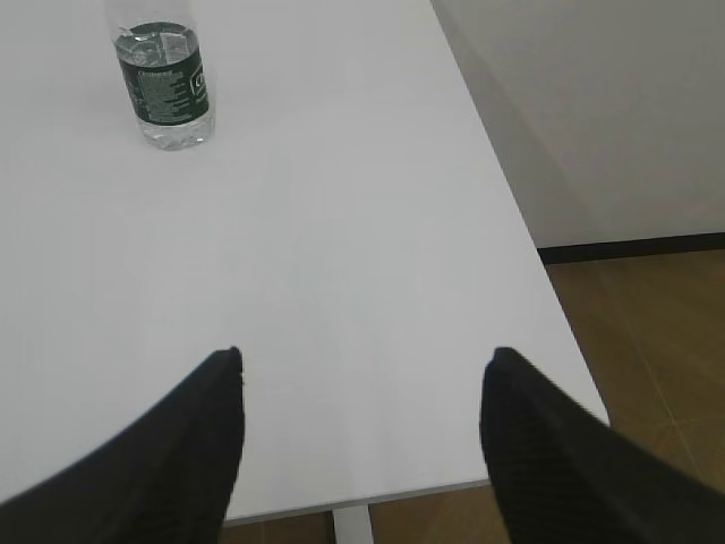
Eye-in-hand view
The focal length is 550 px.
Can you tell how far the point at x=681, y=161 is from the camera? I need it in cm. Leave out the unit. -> 110.3
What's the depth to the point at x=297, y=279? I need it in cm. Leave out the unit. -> 40.0
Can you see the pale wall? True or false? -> true
